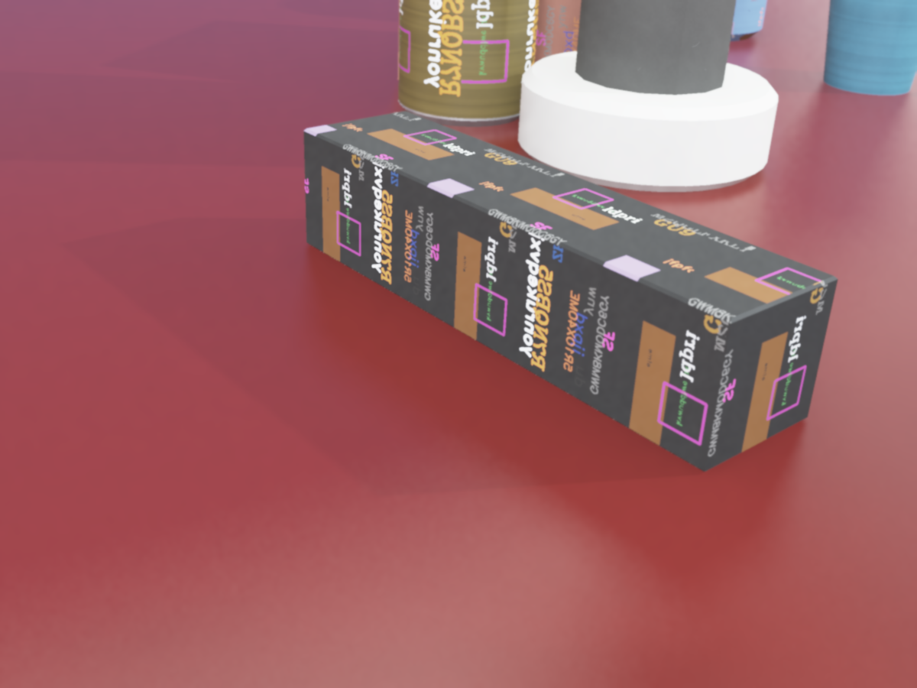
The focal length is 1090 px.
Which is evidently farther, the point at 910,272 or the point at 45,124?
the point at 45,124

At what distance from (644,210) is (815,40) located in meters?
0.499

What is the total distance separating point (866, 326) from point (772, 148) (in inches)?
7.39

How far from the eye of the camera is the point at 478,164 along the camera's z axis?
33.5cm

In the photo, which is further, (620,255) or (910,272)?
(910,272)

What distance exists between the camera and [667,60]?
0.440m

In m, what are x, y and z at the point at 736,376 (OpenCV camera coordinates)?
(0.065, 0.008, 0.254)

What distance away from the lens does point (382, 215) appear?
339mm

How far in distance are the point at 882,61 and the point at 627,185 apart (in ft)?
0.788

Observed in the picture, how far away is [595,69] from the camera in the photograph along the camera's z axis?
455 millimetres

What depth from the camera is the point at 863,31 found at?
0.591 m

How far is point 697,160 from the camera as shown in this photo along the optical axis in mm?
437

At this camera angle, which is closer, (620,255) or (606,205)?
(620,255)

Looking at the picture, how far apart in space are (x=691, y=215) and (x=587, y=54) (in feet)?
0.290

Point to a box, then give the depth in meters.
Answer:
(575, 281), 0.279 meters

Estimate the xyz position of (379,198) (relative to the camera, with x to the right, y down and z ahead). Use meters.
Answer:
(-0.025, -0.045, 0.338)

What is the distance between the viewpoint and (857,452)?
274mm

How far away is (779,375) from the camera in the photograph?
268 millimetres
